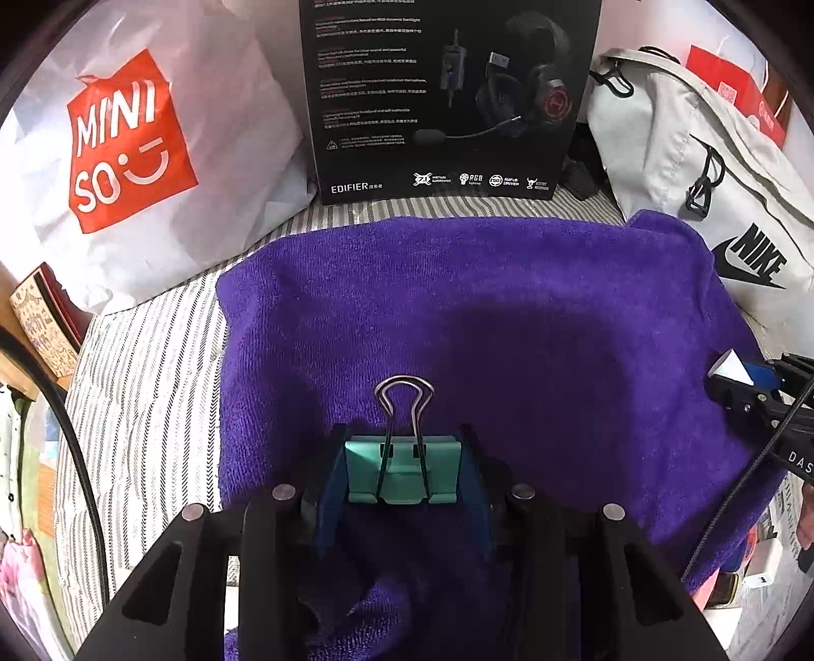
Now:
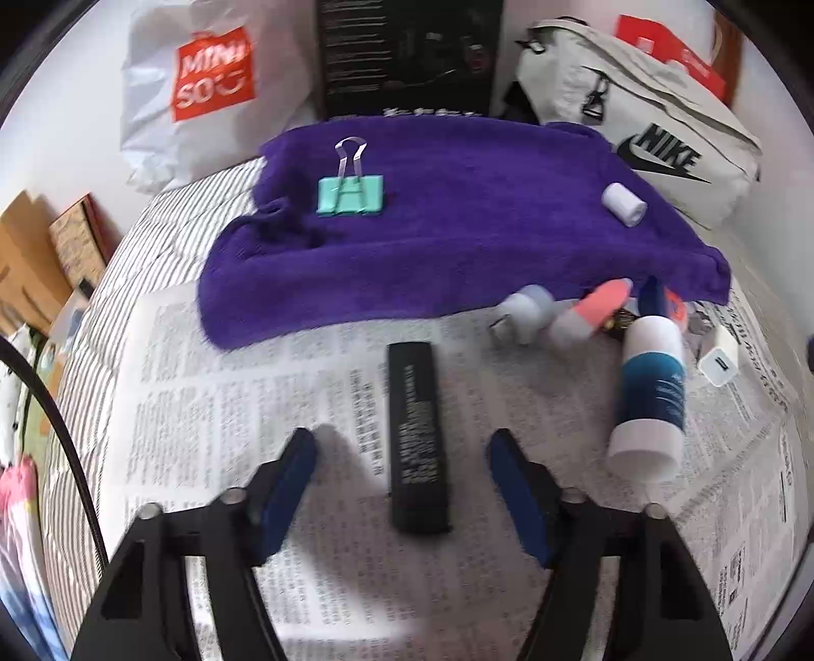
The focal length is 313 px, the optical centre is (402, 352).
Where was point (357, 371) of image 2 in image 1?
out of view
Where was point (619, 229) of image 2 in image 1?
[720, 418]
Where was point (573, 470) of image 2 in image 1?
out of view
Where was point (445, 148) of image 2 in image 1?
[525, 281]
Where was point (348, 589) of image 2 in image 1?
out of view
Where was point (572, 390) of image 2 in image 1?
out of view
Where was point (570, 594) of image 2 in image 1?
on the gripper
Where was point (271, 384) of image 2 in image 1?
out of view
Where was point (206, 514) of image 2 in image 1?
on the gripper
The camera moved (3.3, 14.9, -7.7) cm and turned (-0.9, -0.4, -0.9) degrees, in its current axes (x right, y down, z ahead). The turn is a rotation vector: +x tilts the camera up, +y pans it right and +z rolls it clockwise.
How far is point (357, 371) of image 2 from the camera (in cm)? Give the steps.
In image 1: out of view, so can't triangulate
Depth ≈ 13.8 cm
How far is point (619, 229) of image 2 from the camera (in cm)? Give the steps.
In image 1: (720, 418)
Lens distortion: too large to triangulate
Depth ≈ 19.9 cm
